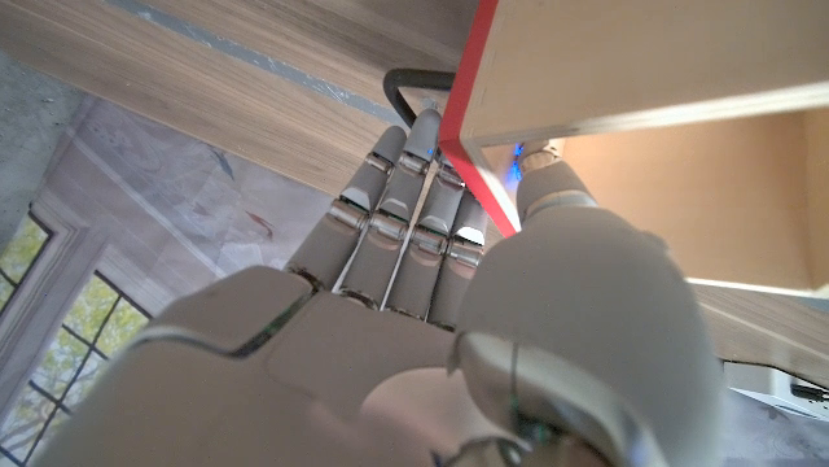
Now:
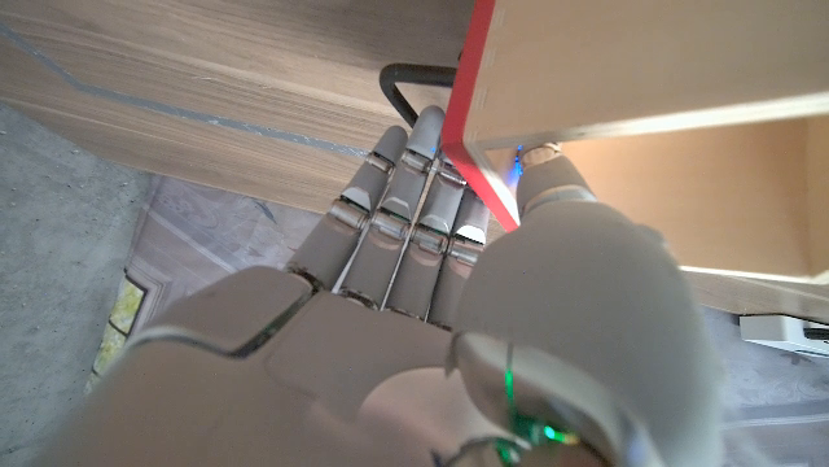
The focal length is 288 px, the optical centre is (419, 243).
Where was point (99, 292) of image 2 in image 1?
[0, 228]
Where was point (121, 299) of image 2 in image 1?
[16, 239]
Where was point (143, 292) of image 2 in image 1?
[47, 235]
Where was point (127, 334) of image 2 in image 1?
[18, 284]
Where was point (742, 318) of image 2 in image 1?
[728, 364]
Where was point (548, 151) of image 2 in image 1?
moved
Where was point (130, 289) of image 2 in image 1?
[30, 229]
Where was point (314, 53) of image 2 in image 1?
out of view
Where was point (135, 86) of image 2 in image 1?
out of view
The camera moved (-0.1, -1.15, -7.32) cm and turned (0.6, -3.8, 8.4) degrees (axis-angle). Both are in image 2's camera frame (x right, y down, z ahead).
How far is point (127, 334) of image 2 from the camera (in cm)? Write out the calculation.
In image 1: (18, 284)
Lens distortion: small
With the camera's turn undone = (18, 284) rotated by (-0.6, 3.8, -8.4) degrees = (78, 336)
Parallax in x = 78 − 127 = -49 px
Pixels from centre = 78 − 419 = -341 px
Depth = (focal length × move right − pixels from centre × move ahead) / parallax = (288 × (-0.1) − (-341) × (-7.32)) / (-49) = (-28.8 − 2496.12) / (-49) = -2524.92 / (-49) = 51.5 cm
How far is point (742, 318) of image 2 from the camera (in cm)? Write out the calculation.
In image 1: (728, 364)
Lens distortion: small, but non-square pixels can throw off triangulation
Depth ≈ 57.5 cm
